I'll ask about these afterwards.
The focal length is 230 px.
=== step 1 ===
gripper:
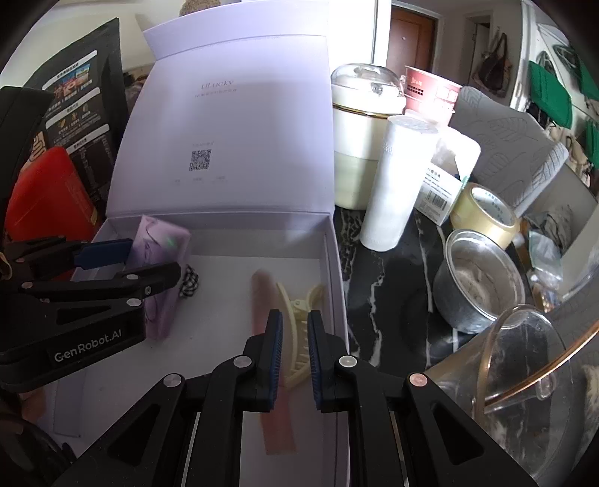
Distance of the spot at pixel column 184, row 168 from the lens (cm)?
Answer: 17.2 centimeters.
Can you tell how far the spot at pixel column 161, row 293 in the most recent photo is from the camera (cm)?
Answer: 14.3 centimeters.
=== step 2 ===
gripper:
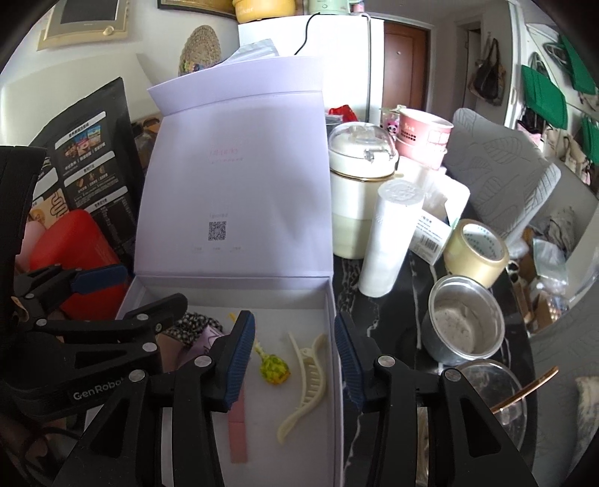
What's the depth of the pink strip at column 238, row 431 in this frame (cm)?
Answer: 15.2 centimeters.
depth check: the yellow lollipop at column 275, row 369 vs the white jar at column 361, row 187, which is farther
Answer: The white jar.
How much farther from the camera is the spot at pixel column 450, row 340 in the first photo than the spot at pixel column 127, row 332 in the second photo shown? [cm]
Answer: 7.7 centimeters.
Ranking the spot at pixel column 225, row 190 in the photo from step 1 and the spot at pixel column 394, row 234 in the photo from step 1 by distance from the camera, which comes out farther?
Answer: The spot at pixel column 394, row 234 in the photo from step 1.
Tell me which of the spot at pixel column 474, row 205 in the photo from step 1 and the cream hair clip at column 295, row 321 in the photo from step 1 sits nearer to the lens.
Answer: The cream hair clip at column 295, row 321 in the photo from step 1.
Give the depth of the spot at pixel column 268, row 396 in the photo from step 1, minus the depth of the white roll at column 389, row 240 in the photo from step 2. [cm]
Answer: -13.2 centimeters.
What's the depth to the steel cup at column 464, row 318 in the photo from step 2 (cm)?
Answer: 21.2 centimeters.
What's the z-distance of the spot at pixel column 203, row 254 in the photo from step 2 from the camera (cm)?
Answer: 21.6 centimeters.
